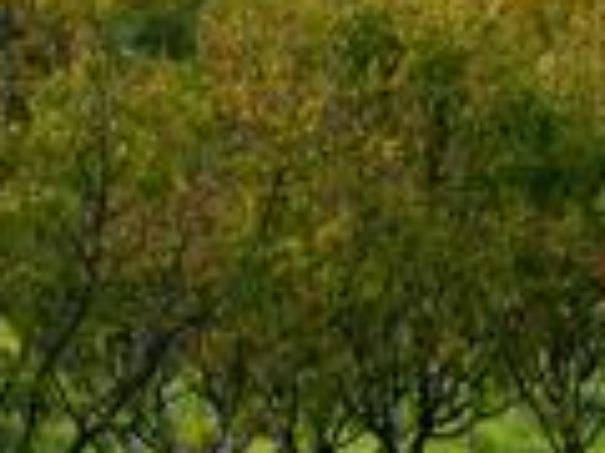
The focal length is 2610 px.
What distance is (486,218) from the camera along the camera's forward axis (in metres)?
23.9

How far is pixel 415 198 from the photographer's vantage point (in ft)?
74.9

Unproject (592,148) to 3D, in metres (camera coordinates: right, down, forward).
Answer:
(2.70, -0.74, 25.46)

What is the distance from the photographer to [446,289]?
78.1 feet

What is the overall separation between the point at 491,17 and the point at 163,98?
22.3 ft

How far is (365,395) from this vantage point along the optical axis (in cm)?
2334

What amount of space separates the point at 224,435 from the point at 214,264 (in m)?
3.13

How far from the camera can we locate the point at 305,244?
68.4ft

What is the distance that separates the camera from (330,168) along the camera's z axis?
2124 centimetres

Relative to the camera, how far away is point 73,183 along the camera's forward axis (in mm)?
19178

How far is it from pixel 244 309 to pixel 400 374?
4.10 metres

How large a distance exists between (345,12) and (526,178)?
242 centimetres

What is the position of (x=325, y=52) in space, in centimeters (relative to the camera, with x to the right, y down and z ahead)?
(19, -153, 2324)

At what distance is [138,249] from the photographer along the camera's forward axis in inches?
757

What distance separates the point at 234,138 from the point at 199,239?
3.15 feet

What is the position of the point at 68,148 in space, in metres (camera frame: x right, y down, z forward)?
(-1.69, -0.57, 18.96)

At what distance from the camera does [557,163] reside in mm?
25342
